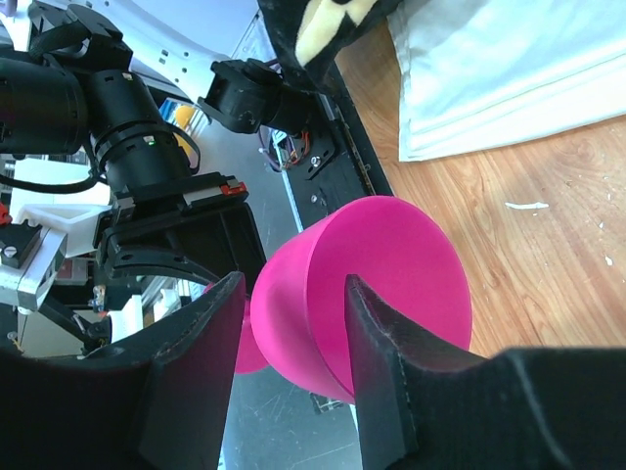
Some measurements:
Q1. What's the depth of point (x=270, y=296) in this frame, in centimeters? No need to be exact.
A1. 17 cm

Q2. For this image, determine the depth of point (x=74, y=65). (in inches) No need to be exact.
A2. 11 in

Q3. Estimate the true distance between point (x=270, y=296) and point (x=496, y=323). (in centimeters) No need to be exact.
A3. 24 cm

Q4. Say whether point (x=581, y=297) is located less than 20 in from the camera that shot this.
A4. yes

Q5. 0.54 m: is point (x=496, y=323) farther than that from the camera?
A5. no

